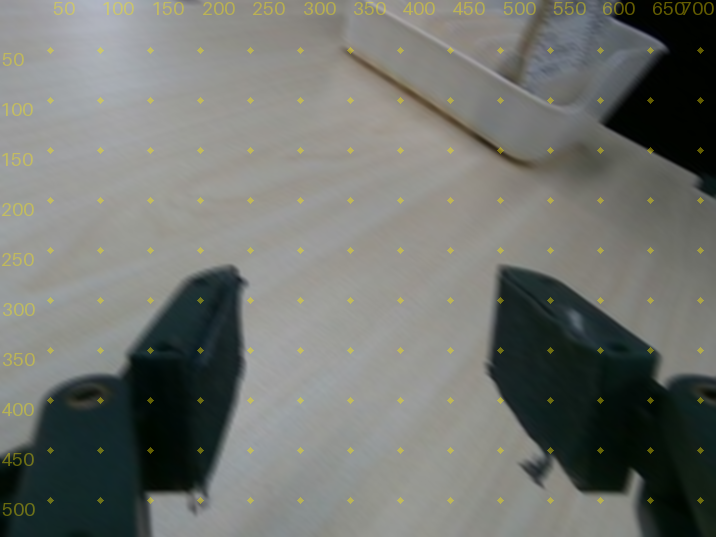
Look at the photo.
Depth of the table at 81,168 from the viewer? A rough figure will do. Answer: 23 cm.
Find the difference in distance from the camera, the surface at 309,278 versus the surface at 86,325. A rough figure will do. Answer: 5 cm.
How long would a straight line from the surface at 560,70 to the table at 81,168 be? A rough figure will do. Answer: 34 cm.
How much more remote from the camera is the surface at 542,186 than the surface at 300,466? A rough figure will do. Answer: 20 cm.
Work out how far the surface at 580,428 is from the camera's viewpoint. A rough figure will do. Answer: 7 cm.
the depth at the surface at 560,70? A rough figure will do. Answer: 37 cm.
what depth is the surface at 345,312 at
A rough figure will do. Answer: 22 cm.
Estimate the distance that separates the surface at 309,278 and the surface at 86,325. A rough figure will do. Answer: 10 cm.
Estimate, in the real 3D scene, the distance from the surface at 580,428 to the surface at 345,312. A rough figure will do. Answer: 15 cm.
